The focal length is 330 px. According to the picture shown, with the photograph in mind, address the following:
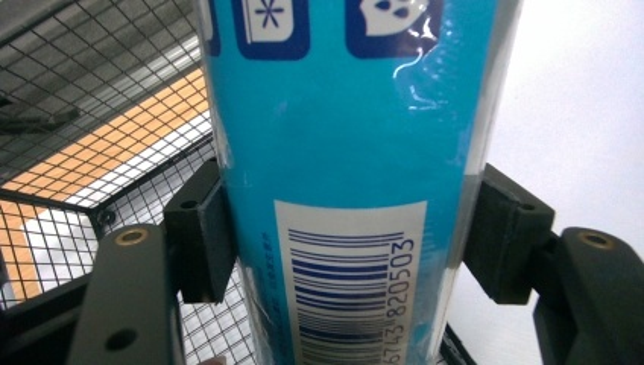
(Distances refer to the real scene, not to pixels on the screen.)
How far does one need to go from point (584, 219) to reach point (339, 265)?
0.273 m

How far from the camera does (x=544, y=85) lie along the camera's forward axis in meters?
0.286

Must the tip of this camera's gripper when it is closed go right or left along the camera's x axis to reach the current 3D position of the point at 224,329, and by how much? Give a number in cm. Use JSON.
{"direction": "left", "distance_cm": 8.6}

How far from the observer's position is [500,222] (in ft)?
0.263

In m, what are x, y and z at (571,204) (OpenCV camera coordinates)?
(0.198, 0.017, 0.259)

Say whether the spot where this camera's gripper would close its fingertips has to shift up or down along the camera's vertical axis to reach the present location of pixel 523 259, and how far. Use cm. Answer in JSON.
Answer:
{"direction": "down", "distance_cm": 2.3}

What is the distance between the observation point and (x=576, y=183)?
0.262 meters

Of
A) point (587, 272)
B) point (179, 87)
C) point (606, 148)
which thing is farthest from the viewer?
point (179, 87)

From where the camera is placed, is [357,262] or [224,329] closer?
[357,262]

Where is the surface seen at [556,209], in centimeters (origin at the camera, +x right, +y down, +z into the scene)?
(18.6, 2.1, 25.9)

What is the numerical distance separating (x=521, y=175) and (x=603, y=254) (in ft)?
0.756

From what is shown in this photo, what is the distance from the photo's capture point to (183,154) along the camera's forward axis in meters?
0.305

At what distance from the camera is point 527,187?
0.266 m

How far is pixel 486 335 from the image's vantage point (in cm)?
24.3

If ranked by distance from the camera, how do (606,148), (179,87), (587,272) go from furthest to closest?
(179,87) > (606,148) > (587,272)

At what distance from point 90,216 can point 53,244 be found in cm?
3.6

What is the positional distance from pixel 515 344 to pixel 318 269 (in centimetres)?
24.2

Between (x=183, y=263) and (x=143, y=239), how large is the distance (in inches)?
0.46

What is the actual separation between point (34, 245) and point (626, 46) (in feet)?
1.808

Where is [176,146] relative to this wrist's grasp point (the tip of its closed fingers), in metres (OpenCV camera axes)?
(-0.139, -0.029, 0.196)

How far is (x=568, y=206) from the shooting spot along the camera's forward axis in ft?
0.848

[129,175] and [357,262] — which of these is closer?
[357,262]

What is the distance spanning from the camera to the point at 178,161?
0.997 ft

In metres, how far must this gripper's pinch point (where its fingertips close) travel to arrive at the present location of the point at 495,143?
0.223

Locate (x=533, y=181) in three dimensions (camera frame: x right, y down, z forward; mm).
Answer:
(172, -1, 266)

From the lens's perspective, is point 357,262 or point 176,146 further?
point 176,146

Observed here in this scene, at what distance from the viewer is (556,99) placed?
0.282 m
